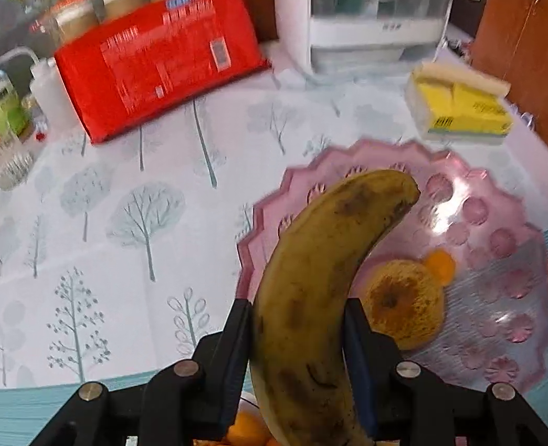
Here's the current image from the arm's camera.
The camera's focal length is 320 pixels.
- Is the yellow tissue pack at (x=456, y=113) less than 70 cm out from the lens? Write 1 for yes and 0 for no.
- 1
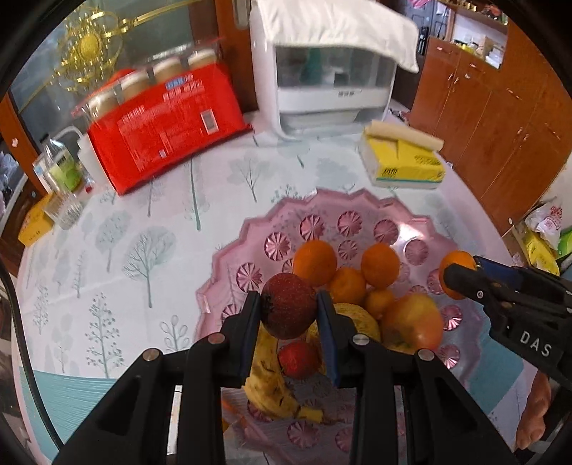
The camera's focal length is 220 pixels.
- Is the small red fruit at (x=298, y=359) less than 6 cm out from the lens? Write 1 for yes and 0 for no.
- 0
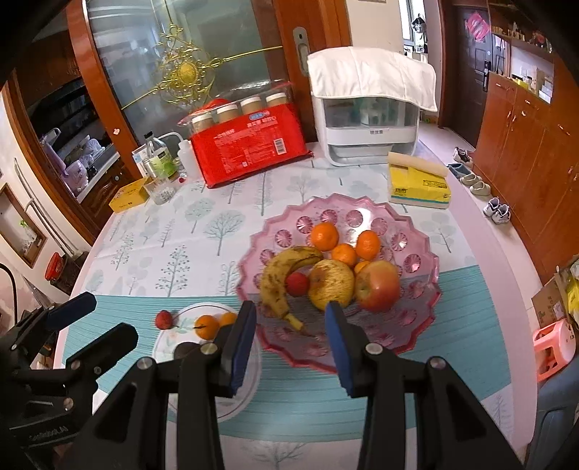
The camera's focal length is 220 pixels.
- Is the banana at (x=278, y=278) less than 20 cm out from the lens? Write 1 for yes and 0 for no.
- 0
